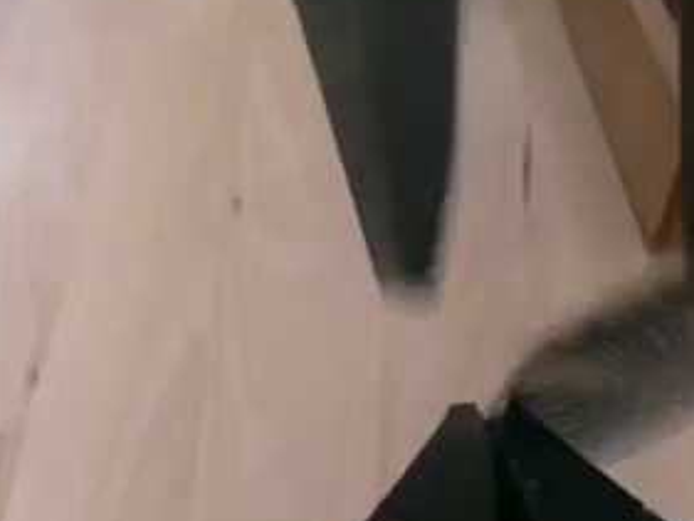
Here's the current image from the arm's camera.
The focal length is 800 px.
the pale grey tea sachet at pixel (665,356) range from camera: 10.3 cm.
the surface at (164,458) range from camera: 20.3 cm.
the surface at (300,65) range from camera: 28.4 cm.
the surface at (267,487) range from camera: 19.4 cm.
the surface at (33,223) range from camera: 25.7 cm.
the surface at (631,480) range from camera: 18.2 cm.
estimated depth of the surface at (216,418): 20.7 cm.
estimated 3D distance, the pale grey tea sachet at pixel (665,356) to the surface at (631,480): 9.1 cm.
